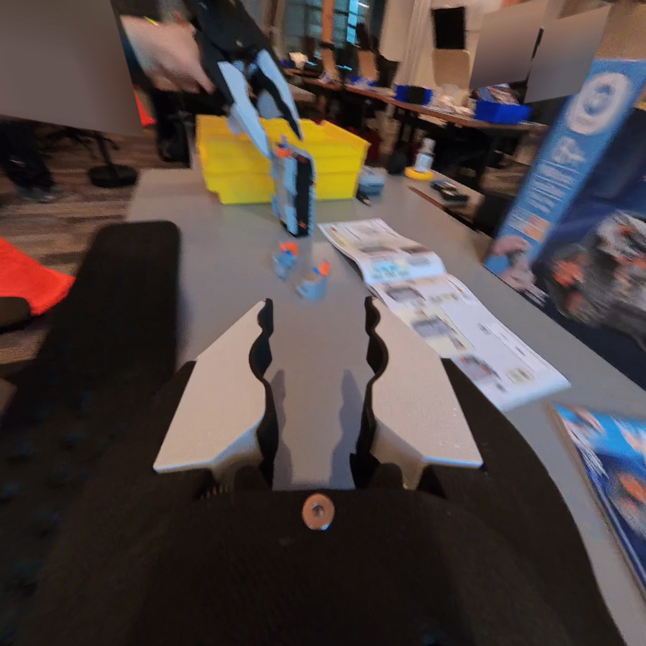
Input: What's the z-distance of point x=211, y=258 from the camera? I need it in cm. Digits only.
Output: 36.3
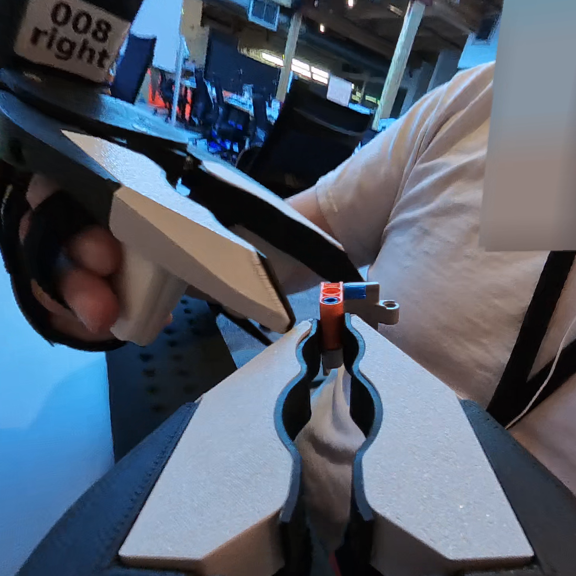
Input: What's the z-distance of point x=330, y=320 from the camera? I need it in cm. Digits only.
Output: 13.6
